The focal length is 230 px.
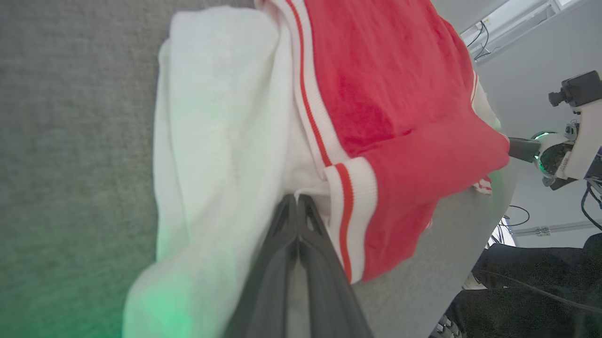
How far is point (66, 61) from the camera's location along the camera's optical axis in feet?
0.187

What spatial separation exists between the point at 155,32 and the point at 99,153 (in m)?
0.042

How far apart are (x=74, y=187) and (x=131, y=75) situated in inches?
1.34

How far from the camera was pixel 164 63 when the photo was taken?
2.88 inches

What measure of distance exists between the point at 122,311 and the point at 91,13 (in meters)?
0.082

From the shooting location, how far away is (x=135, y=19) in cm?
6.9

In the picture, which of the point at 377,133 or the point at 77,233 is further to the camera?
the point at 377,133

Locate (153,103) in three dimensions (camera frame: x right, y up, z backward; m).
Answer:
(-0.044, 0.018, -0.069)

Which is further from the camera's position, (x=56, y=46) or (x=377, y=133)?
(x=377, y=133)

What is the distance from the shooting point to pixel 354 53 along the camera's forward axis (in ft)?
0.415

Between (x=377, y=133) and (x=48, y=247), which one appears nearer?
(x=48, y=247)

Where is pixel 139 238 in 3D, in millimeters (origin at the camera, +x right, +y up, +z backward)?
(-43, -20, -61)

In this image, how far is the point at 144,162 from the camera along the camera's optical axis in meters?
0.065

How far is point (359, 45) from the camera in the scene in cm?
13.1

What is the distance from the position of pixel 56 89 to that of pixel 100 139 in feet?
0.052

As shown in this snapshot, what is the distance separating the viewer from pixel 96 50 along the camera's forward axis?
61 mm

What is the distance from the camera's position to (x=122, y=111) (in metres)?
0.063

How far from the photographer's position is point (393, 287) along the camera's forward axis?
0.125 m

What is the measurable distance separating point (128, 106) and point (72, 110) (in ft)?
0.041

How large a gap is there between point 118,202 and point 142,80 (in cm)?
3.6

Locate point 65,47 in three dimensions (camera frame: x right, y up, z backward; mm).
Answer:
(-62, 30, -57)
